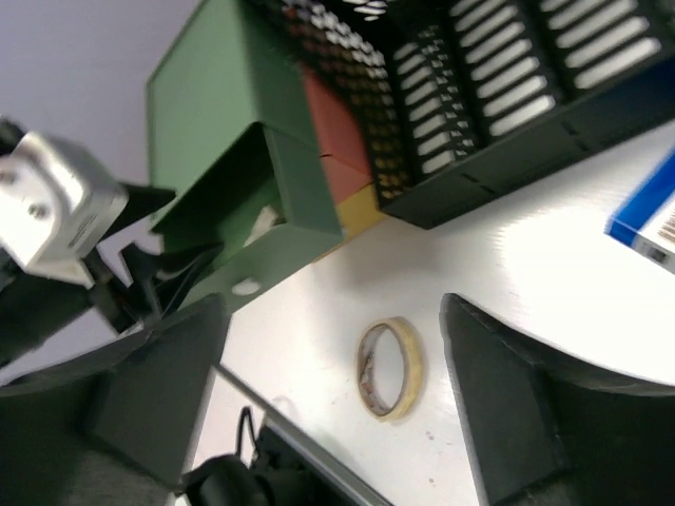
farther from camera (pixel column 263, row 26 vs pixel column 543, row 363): pixel column 263, row 26
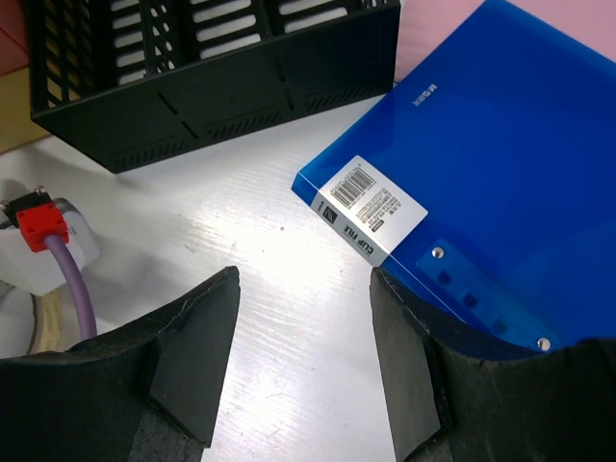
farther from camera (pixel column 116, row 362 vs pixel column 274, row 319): pixel column 274, row 319
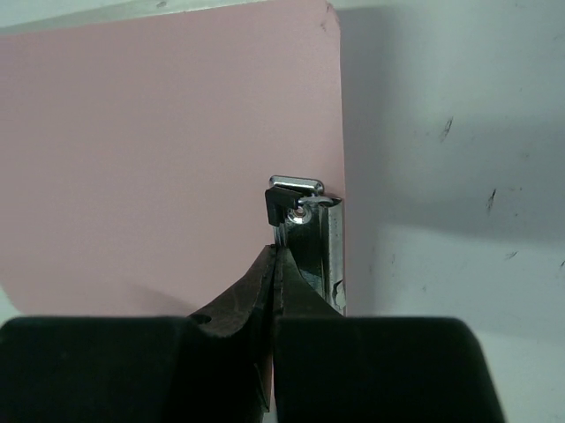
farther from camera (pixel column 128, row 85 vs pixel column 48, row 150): pixel column 48, row 150
